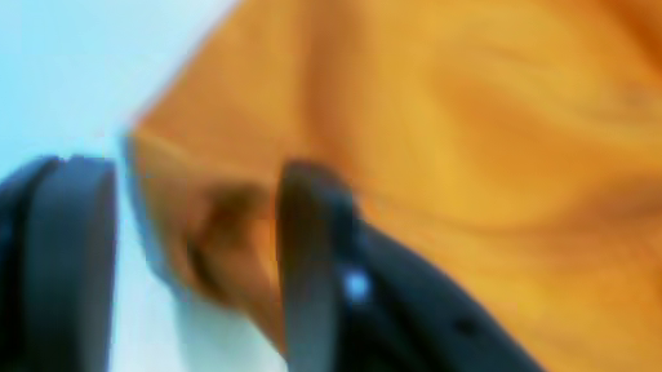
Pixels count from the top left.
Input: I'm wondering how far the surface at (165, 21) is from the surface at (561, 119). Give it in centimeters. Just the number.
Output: 8.6
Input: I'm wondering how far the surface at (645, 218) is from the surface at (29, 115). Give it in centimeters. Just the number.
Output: 13.3
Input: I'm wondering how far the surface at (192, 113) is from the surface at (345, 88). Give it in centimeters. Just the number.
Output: 3.2
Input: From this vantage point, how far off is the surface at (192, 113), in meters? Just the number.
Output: 0.146
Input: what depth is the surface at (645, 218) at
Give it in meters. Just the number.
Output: 0.170
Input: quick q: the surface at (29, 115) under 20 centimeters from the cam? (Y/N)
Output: Y
